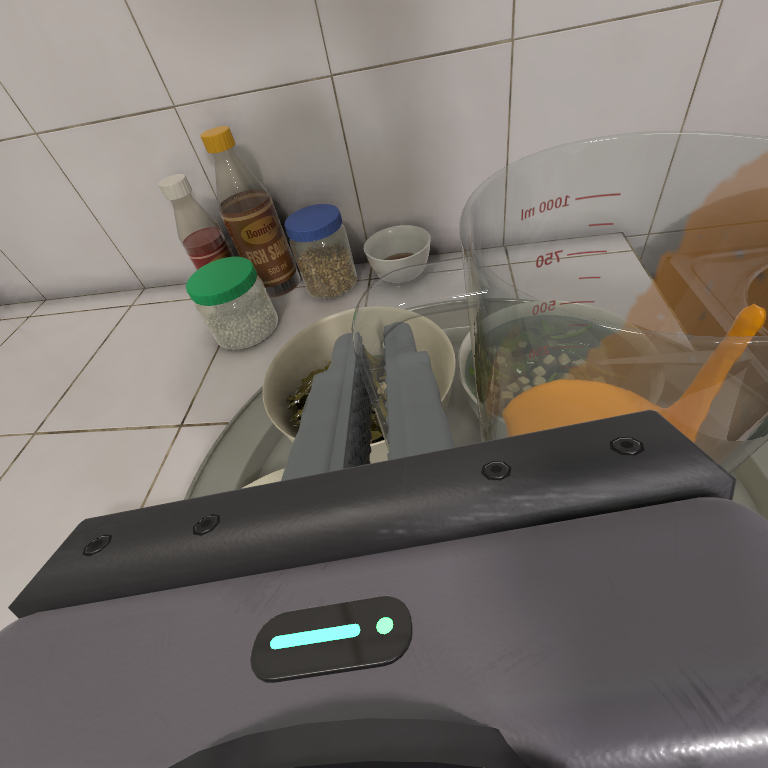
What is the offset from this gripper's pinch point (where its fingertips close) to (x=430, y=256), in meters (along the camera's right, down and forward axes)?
(0.073, -0.179, 0.445)

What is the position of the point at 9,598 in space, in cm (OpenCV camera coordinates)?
(-33.4, 19.1, 37.1)

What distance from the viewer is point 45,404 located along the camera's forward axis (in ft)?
1.80

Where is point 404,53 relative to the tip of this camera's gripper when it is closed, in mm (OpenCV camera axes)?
(25, -349, 272)

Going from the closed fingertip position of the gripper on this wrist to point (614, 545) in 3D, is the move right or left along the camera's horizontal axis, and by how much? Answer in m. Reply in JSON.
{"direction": "right", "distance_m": 0.031}

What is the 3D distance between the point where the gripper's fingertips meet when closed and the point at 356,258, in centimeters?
50.0

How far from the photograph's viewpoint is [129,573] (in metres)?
0.07

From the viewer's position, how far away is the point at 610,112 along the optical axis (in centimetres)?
48.5

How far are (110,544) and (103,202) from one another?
27.86 inches

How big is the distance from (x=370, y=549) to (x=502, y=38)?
561mm

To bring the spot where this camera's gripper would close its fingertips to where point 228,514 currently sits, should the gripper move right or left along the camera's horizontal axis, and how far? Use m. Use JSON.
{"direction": "left", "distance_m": 0.025}

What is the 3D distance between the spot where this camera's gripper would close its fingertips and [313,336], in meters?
0.27

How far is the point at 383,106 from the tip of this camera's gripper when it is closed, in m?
0.44

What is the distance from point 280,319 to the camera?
1.923 ft

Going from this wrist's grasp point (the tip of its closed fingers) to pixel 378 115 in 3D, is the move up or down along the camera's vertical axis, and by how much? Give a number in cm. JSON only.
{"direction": "up", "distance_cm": 31.0}

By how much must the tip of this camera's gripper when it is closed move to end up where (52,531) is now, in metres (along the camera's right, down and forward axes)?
(-0.325, 0.159, 0.226)

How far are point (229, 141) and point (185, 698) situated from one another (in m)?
0.57

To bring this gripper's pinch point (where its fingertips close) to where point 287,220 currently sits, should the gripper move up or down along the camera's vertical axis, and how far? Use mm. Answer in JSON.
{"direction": "up", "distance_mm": 203}

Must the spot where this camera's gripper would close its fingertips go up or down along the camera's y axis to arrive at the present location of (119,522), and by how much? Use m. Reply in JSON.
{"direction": "down", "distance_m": 0.040}

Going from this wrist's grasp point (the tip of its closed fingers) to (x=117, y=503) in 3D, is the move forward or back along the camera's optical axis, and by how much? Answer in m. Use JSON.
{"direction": "forward", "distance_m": 0.236}
